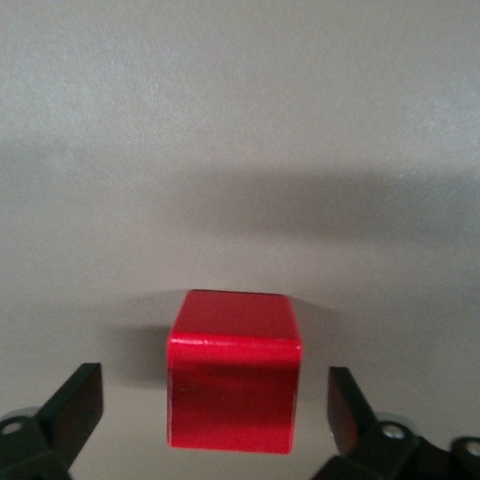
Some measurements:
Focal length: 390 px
Would a 1 inch slot accommodate the red block widthwise?
(1) Yes (2) No
2
please estimate depth for the red block
(1) 54.0 inches (2) 5.7 inches (3) 25.5 inches (4) 12.1 inches
2
